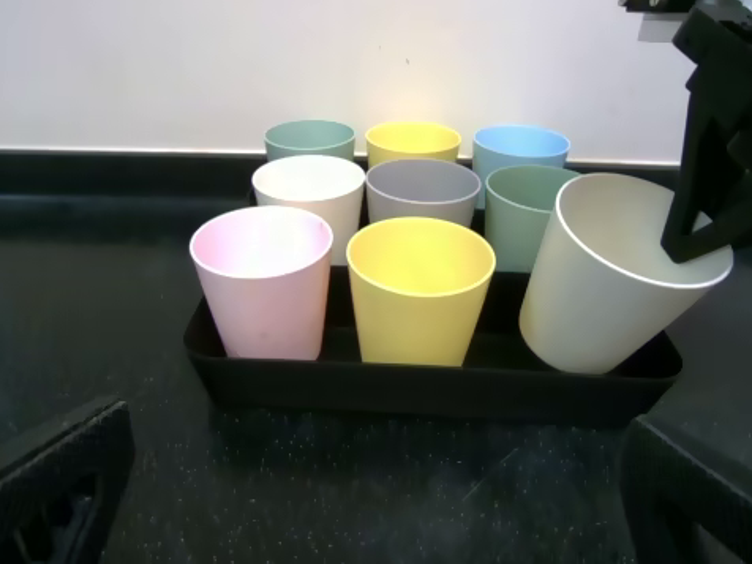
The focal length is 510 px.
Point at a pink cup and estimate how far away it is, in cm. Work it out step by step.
Pixel: (263, 280)
Endpoints: (200, 280), (328, 284)
Apparent size = √((328 − 200)² + (284 − 280)²) = 128 px
Physical size ≈ 7.0 cm
Distance from the camera = focal length × physical size ÷ apparent size = 510 × 7.0 ÷ 128 = 27.9 cm
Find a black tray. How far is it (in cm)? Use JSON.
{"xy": [408, 392], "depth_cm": 28.1}
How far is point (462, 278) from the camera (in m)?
0.308
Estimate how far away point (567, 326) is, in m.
0.243
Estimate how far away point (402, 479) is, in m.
0.260
